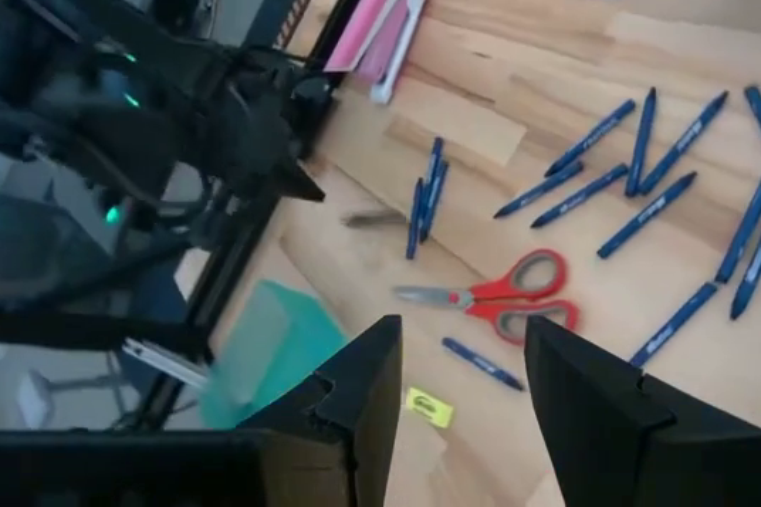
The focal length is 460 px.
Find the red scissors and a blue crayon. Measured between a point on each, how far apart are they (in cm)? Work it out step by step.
Red scissors: pixel (506, 289), depth: about 39.0 cm
Blue crayon: pixel (676, 189), depth: about 32.5 cm
Offset across the image: about 13.4 cm
Depth offset = 39.0 - 32.5 = 6.5 cm
Distance = sqrt(offset across the image^2 + depth offset^2) = sqrt(13.4^2 + 6.5^2) = 14.9 cm
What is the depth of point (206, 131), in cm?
33.5
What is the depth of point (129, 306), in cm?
63.3
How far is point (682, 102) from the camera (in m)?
0.34
